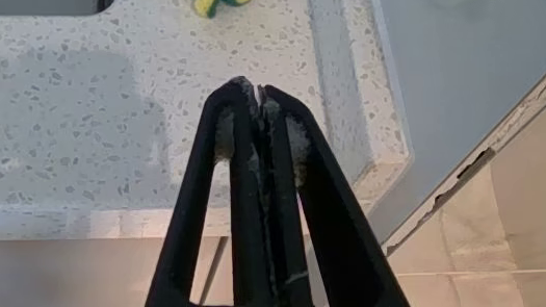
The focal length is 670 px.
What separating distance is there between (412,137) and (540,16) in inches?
3.56

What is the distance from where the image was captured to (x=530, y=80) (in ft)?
0.681

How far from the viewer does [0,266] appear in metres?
0.364

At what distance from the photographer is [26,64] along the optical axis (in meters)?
0.303

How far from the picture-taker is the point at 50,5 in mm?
571

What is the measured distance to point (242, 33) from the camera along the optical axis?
336 mm

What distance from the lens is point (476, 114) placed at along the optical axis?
237mm

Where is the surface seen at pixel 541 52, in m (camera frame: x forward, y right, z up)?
(0.203, 0.077, 0.029)

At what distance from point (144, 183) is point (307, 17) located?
12.6cm

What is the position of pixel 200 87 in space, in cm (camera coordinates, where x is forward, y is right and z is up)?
(31.7, -3.5, 3.1)

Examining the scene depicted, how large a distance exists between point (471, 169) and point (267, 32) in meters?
0.135

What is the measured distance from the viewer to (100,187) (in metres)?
0.285

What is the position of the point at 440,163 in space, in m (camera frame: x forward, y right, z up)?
(0.261, 0.062, -0.004)

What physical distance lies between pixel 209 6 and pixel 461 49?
13.3cm

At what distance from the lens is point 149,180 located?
291mm

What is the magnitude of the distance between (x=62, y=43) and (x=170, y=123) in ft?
0.219

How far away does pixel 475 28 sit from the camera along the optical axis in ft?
0.770
